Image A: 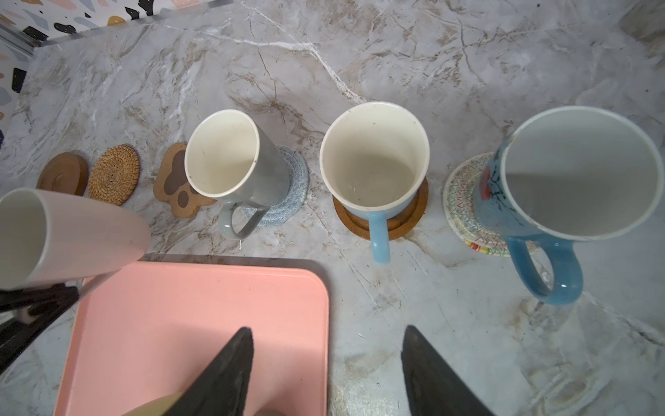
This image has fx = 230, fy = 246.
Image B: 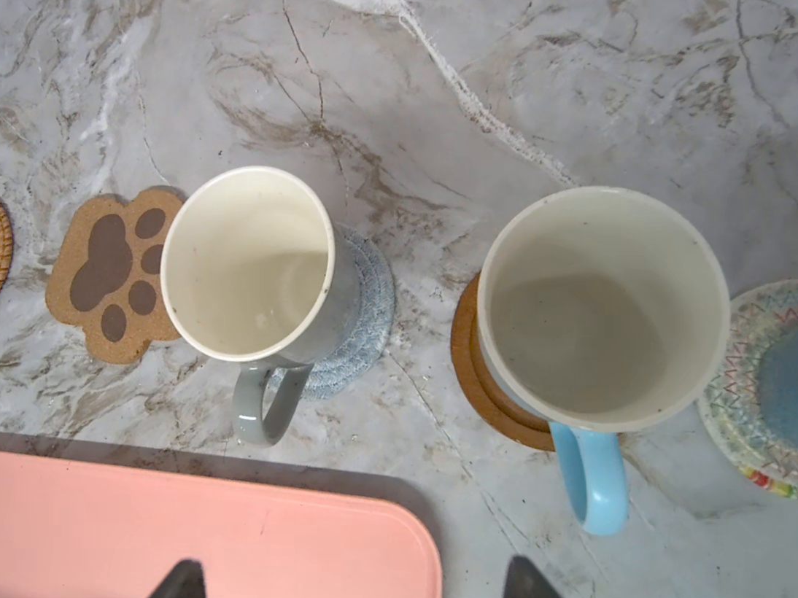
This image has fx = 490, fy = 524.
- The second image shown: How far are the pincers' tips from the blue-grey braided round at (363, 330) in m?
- approximately 0.208 m
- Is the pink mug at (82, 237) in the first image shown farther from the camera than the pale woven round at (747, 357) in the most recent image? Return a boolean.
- false
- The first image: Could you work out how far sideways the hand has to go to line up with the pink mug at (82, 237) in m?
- left by 0.223 m
